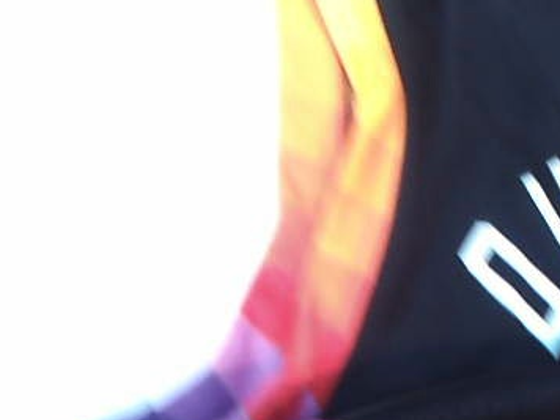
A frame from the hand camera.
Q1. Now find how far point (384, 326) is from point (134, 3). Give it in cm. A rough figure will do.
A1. ~12 centimetres

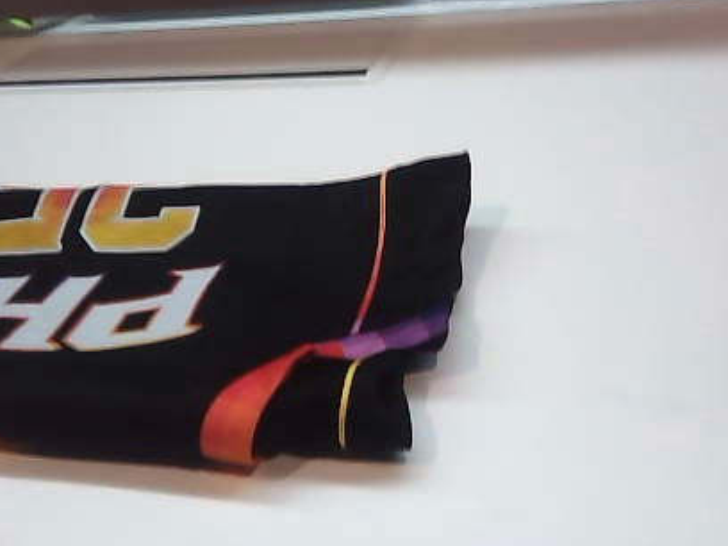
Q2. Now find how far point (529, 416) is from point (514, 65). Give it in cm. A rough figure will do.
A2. ~36 centimetres

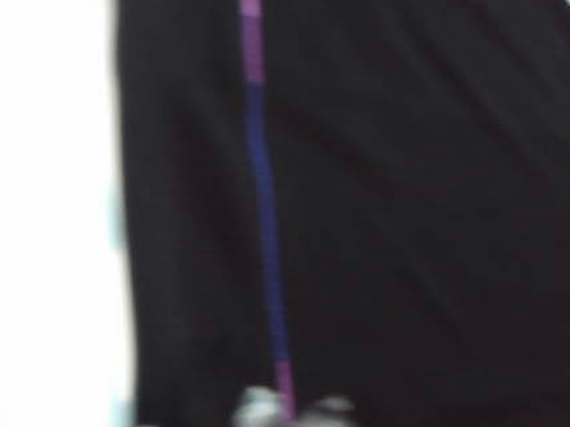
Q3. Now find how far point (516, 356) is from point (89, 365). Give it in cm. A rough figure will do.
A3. ~18 centimetres

